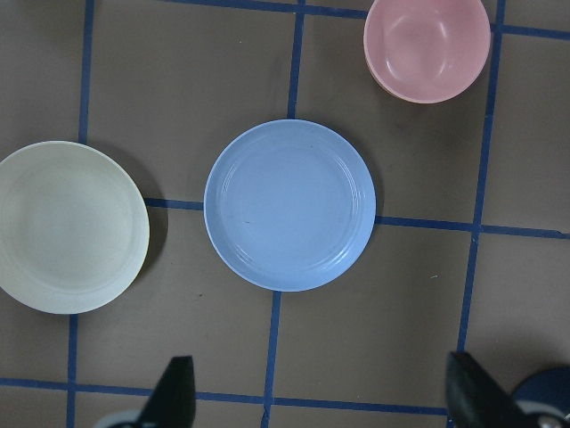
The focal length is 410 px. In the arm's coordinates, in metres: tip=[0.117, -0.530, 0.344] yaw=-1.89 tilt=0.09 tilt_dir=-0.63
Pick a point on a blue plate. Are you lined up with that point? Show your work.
Blue plate: pixel (290, 203)
Where the gripper would land: (290, 254)
Offset right in the image ≈ 0.003 m
Offset up in the image ≈ 0.062 m
Image right, in the arm's axes = (cos(yaw), sin(yaw)) = (cos(-1.89), sin(-1.89)) = (-0.314, -0.949)
Image up, in the arm's axes = (-sin(yaw), cos(yaw)) = (0.949, -0.314)
Move = offset right · image right + offset up · image up = 0.003 · (-0.314, -0.949) + 0.062 · (0.949, -0.314) = (0.058, -0.022) m
Target = tip + move = (0.117, -0.530) + (0.058, -0.022) = (0.175, -0.552) m
Distance to move = √(0.058² + (-0.022)²) = 0.062 m
Lined up (within 0.02 m)? 0.062 ≥ 0.02, so no
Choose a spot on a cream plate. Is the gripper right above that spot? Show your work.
Cream plate: pixel (68, 227)
Where the gripper would land: (290, 254)
Offset right in the image ≈ -0.265 m
Offset up in the image ≈ 0.040 m
Image right, in the arm's axes = (cos(yaw), sin(yaw)) = (cos(-1.89), sin(-1.89)) = (-0.314, -0.949)
Image up, in the arm's axes = (-sin(yaw), cos(yaw)) = (0.949, -0.314)
Move = offset right · image right + offset up · image up = -0.265 · (-0.314, -0.949) + 0.040 · (0.949, -0.314) = (0.121, 0.239) m
Target = tip + move = (0.117, -0.530) + (0.121, 0.239) = (0.238, -0.291) m
Distance to move = √(0.121² + 0.239²) = 0.268 m
Lined up (within 0.02 m)? 0.268 ≥ 0.02, so no
